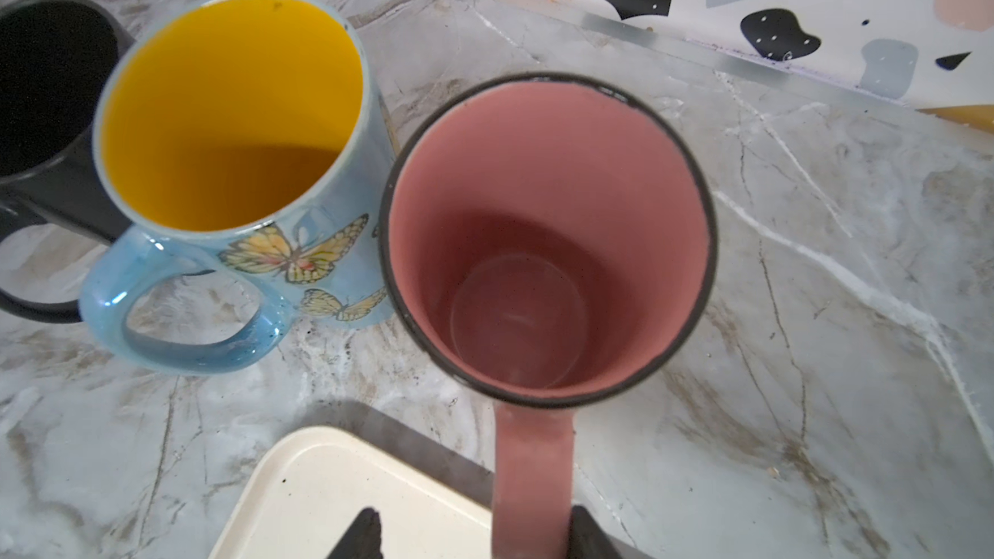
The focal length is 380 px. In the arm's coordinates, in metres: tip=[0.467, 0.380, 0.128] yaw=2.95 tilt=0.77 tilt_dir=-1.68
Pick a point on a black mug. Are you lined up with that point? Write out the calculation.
Black mug: pixel (22, 76)
Where the gripper would land, going straight down: (485, 480)
Gap right in the image ≈ -0.198 m
Gap up in the image ≈ 0.164 m
Image right, in the arm's axes = (cos(yaw), sin(yaw)) = (cos(2.95), sin(2.95)) = (-0.982, 0.190)
Image up, in the arm's axes = (-sin(yaw), cos(yaw)) = (-0.190, -0.982)
Move = gap right × image right + gap up × image up = -0.198 × (-0.982, 0.190) + 0.164 × (-0.190, -0.982) = (0.163, -0.199) m
Target = tip + move = (0.467, 0.380) + (0.163, -0.199) = (0.630, 0.181) m
Distance to move = √(0.163² + (-0.199)²) = 0.257 m
Lined up (within 0.02 m)? 0.257 ≥ 0.02, so no
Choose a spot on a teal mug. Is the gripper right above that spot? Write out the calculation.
Teal mug: pixel (245, 151)
Where the gripper would land, going straight down: (485, 480)
Gap right in the image ≈ -0.095 m
Gap up in the image ≈ 0.127 m
Image right, in the arm's axes = (cos(yaw), sin(yaw)) = (cos(2.95), sin(2.95)) = (-0.982, 0.190)
Image up, in the arm's axes = (-sin(yaw), cos(yaw)) = (-0.190, -0.982)
Move = gap right × image right + gap up × image up = -0.095 × (-0.982, 0.190) + 0.127 × (-0.190, -0.982) = (0.069, -0.143) m
Target = tip + move = (0.467, 0.380) + (0.069, -0.143) = (0.536, 0.237) m
Distance to move = √(0.069² + (-0.143)²) = 0.159 m
Lined up (within 0.02 m)? 0.159 ≥ 0.02, so no
